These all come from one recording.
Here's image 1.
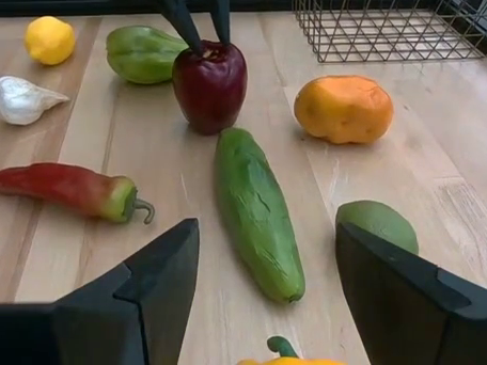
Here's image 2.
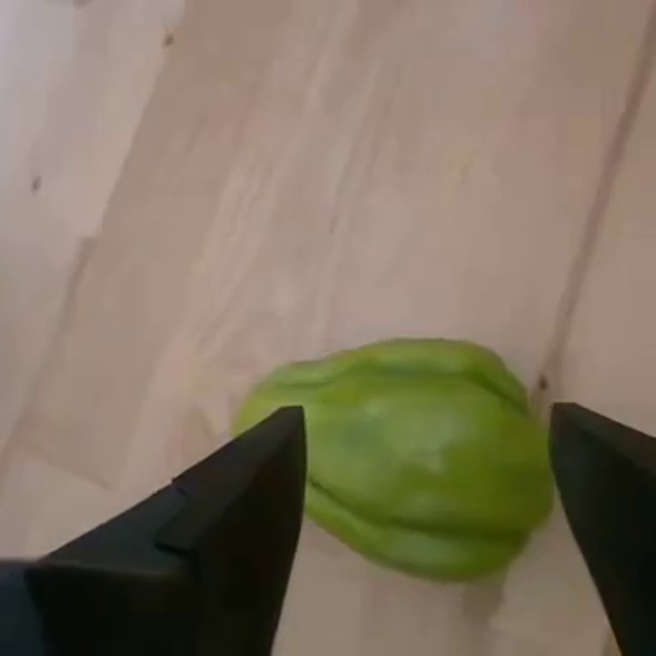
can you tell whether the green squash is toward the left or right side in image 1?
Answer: Left.
